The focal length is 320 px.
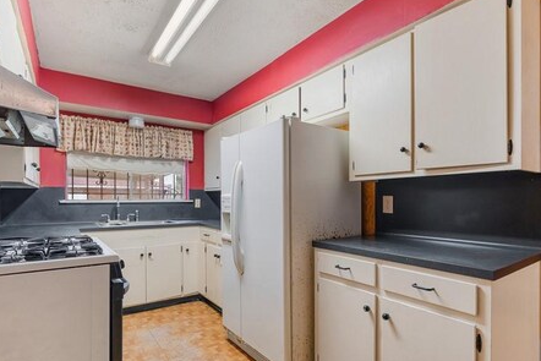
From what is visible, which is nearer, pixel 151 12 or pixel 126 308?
pixel 151 12

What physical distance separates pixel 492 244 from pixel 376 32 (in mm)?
1463

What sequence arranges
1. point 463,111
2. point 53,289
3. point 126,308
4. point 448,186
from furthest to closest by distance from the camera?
1. point 126,308
2. point 448,186
3. point 463,111
4. point 53,289

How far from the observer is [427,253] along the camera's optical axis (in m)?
1.52

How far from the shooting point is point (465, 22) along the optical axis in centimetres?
158

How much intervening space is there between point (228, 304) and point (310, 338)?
0.80m

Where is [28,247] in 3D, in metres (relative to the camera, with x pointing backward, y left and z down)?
(-1.65, 1.29, 0.36)

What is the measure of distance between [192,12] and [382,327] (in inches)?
88.9

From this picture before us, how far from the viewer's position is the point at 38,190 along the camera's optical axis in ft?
11.1

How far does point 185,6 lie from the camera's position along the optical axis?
212 cm

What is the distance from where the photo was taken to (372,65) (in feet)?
6.63

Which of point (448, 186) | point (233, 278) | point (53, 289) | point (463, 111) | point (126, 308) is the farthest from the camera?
point (126, 308)

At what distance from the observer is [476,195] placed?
1.90 metres

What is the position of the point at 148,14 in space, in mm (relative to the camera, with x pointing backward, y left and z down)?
(-2366, 888, -1205)

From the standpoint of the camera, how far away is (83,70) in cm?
332

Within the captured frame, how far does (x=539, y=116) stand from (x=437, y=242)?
33.3 inches

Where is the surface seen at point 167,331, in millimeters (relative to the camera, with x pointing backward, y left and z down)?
(-2754, 924, 1353)

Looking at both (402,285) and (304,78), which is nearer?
(402,285)

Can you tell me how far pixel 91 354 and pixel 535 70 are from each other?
7.93 ft

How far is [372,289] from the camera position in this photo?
1612mm

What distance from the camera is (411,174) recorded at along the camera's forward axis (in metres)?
1.80

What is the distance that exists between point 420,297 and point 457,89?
103cm

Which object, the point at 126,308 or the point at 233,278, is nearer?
the point at 233,278
